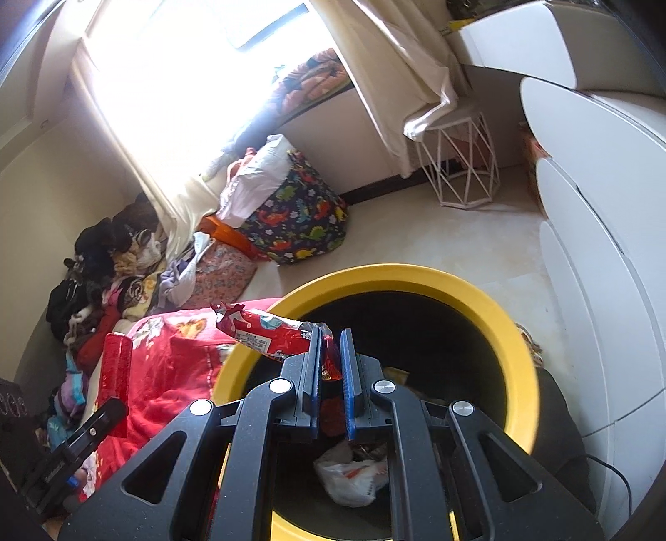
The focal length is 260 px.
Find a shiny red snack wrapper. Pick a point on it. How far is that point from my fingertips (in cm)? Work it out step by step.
Where the fingertips would meet: pixel (333, 344), depth ≈ 12.9 cm
Shiny red snack wrapper: pixel (267, 333), depth ≈ 14.1 cm
Ahead = object depth − fingertip depth = 14.1 − 12.9 = 1.2 cm
Right of the fingertips ≈ -3.8 cm
Down from the fingertips ≈ -0.2 cm
Distance = √(ahead² + right² + down²) = √(1.2² + (-3.8)² + (-0.2)²) = 4.0 cm
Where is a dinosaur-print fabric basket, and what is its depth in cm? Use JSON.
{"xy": [300, 217], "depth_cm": 116.0}
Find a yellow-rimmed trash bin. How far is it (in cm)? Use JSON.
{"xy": [416, 277], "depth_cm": 23.1}
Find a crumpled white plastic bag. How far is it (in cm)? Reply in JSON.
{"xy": [354, 475], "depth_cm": 20.9}
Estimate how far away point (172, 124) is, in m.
1.422
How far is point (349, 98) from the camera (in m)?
1.034
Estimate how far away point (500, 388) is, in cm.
15.1
